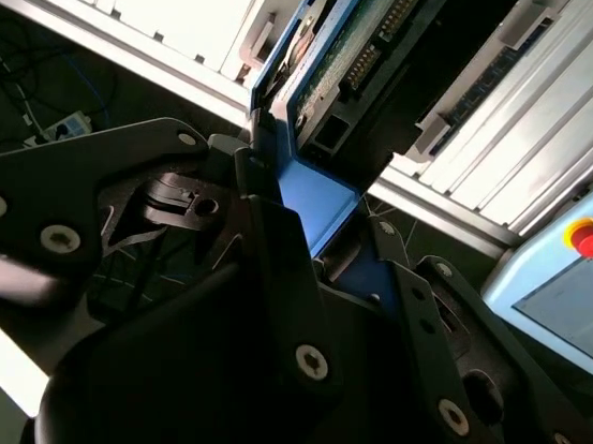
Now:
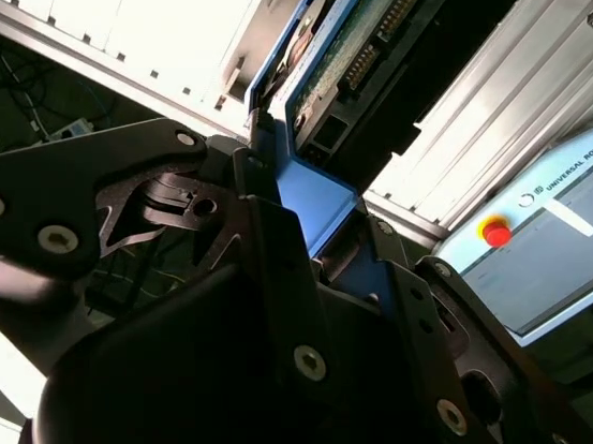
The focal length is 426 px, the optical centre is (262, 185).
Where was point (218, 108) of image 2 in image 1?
[239, 82]
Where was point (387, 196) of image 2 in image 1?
[447, 194]
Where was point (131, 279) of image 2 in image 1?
[132, 284]
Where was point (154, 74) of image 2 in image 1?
[159, 37]
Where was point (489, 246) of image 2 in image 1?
[578, 256]
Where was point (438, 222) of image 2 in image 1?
[507, 226]
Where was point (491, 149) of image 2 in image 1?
[583, 135]
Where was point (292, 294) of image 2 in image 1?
on the gripper
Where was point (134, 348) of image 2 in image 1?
on the gripper
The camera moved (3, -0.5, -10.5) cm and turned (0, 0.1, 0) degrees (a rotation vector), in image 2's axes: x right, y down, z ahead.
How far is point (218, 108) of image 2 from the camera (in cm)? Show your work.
Same point in image 1: (239, 82)
Lens distortion: small
With the camera's turn undone = (239, 82) rotated by (0, -0.1, 0) degrees = (238, 82)
Disparity in y = 82 - 108 = -26 px
Pixels from centre = 82 - 185 = -103 px
Depth = (focal length * move down - pixels from centre * move ahead) / disparity = (426 * (-0.5) - (-103) * (-10.5)) / (-26) = (-213 - 1081.5) / (-26) = -1294.5 / (-26) = 49.8 cm
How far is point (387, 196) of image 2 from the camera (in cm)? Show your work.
Same point in image 1: (447, 194)
Lens distortion: small
With the camera's turn undone = (447, 194) rotated by (0, -0.1, 0) degrees = (446, 194)
Disparity in x = 446 - 387 = 59 px
Pixels from centre = 446 - 262 = 184 px
Depth = (focal length * move right - pixels from centre * move ahead) / disparity = (426 * 3 - 184 * (-10.5)) / 59 = (1278 - (-1932)) / 59 = 3210 / 59 = 54.4 cm
